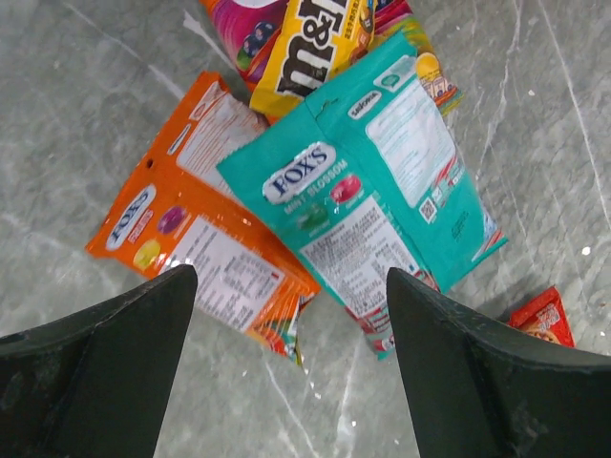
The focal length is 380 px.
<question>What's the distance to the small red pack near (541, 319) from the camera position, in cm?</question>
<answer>26.4</answer>
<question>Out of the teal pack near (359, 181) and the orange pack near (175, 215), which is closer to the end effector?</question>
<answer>teal pack</answer>
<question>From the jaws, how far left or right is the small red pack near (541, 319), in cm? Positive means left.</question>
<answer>-16.7</answer>
